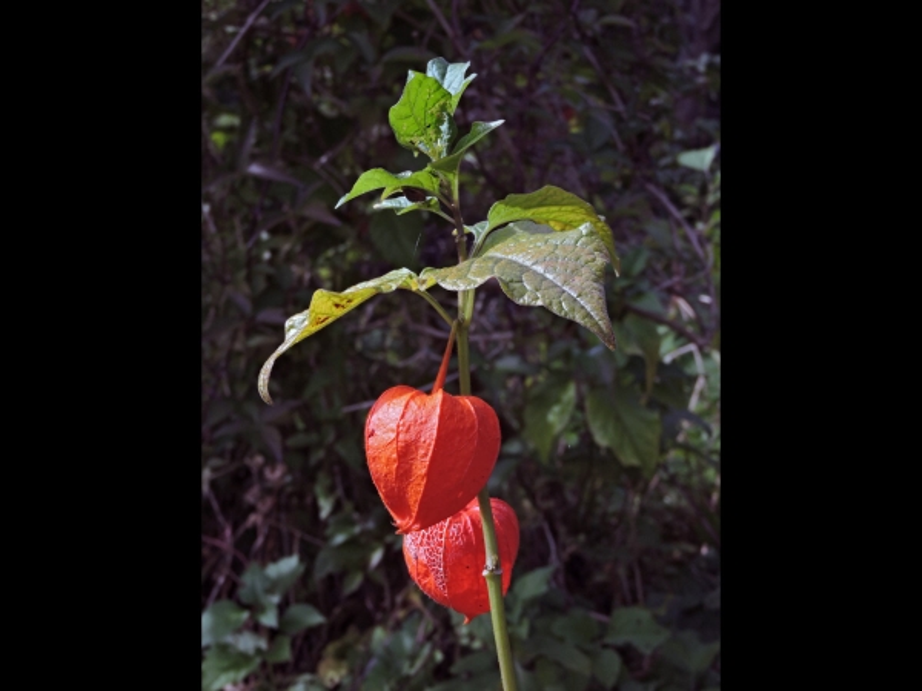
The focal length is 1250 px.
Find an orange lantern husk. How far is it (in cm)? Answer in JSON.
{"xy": [429, 450], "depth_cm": 46.2}
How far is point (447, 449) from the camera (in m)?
0.461
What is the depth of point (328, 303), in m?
0.463
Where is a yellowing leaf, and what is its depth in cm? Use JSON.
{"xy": [332, 312], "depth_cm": 46.7}
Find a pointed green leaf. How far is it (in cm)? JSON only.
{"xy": [543, 275], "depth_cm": 42.7}
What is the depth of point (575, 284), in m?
0.417
